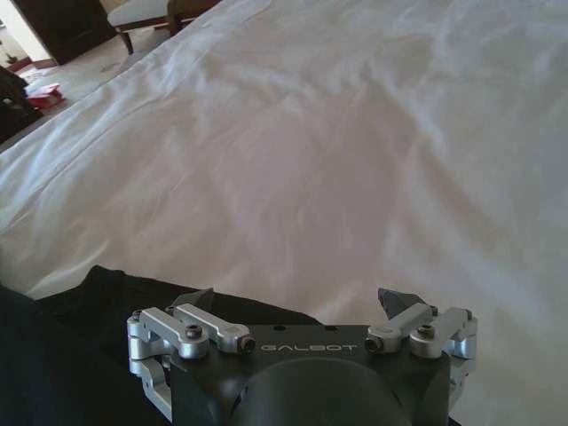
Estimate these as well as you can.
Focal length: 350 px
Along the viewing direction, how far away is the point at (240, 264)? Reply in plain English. In camera coordinates, the point at (240, 264) has a depth of 0.273 m.
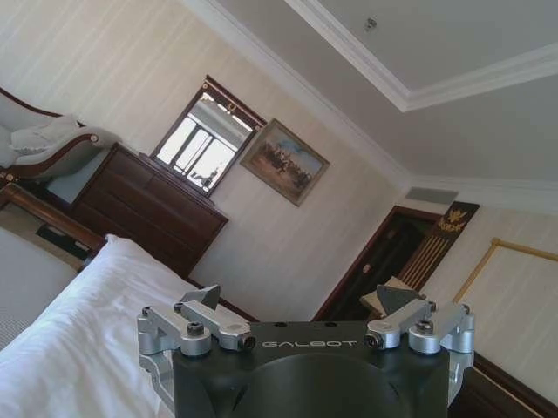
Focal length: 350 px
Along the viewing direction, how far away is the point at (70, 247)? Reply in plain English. In camera coordinates, the point at (70, 247) has a depth of 2.660 m.
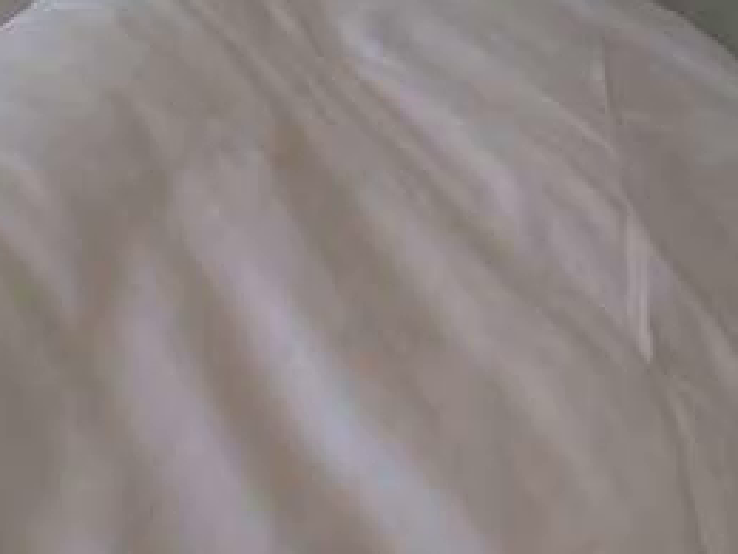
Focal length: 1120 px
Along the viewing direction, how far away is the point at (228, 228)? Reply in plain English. In camera coordinates, the point at (228, 228) has a depth of 0.386 m.
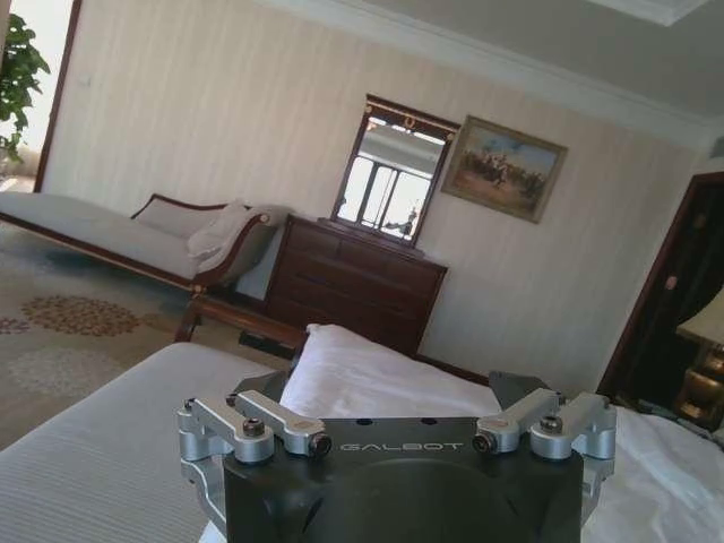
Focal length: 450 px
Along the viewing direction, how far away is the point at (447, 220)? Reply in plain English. In camera coordinates, the point at (447, 220) has a depth of 3.498 m.
